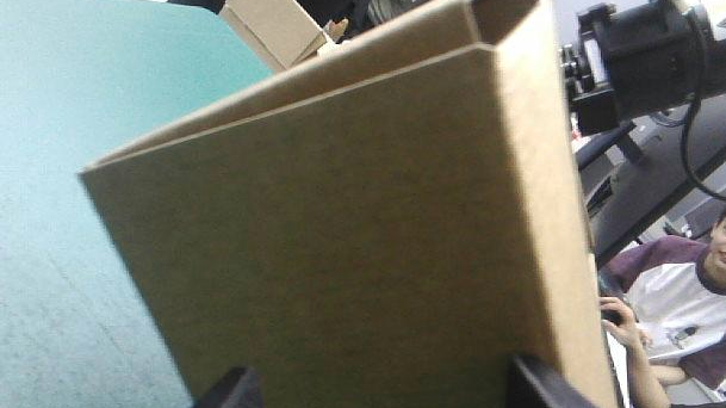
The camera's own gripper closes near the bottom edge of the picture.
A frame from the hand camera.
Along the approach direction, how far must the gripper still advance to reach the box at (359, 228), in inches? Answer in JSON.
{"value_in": 0.4}
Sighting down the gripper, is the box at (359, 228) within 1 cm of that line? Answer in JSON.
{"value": false}
